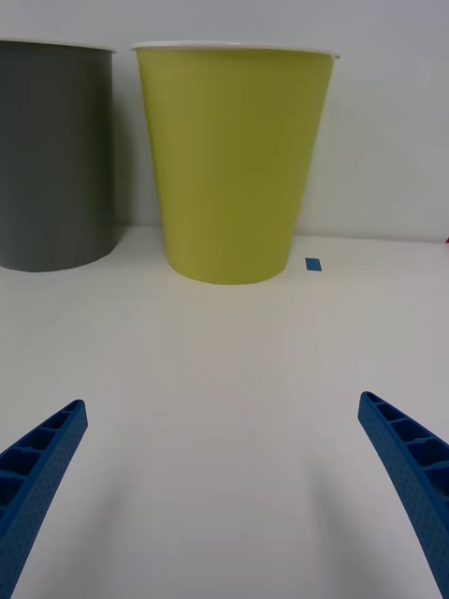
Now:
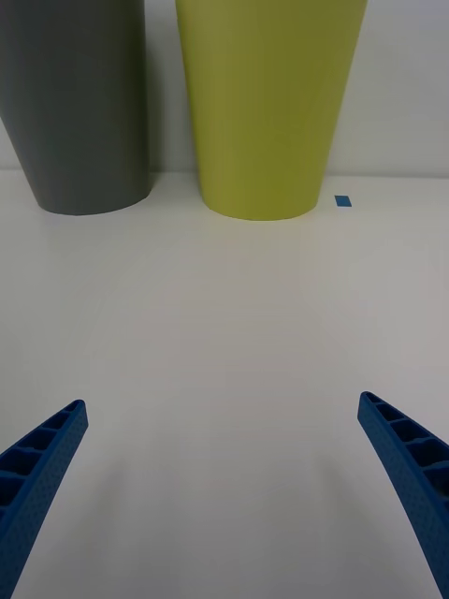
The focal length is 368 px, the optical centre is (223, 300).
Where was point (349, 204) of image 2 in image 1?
[319, 268]
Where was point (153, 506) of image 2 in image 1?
out of view
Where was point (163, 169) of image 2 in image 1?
[130, 223]
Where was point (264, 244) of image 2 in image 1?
[227, 312]
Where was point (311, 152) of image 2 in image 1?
[277, 217]
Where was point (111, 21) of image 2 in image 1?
[72, 83]
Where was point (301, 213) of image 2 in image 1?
[269, 277]
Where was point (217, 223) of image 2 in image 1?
[180, 285]
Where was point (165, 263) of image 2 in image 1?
[117, 332]
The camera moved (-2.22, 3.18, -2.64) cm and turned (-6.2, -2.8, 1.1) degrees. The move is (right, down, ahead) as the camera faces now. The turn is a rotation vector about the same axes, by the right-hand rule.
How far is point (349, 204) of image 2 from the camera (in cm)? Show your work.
In image 1: (319, 268)
Lens distortion: small
With the camera's turn undone = (319, 268) rotated by (6.2, 2.8, -1.1) degrees = (339, 224)
Disparity in y = 224 - 204 = 20 px
Pixels from centre = 224 - 300 = -76 px
Depth = (focal length · move down - pixels from centre · move ahead) / disparity = (368 · 3.18 - (-76) · (-2.64)) / 20 = (1170.24 - 200.64) / 20 = 969.6 / 20 = 48.5 cm
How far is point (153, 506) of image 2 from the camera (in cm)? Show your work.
In image 1: out of view, so can't triangulate
Depth ≈ 18.2 cm
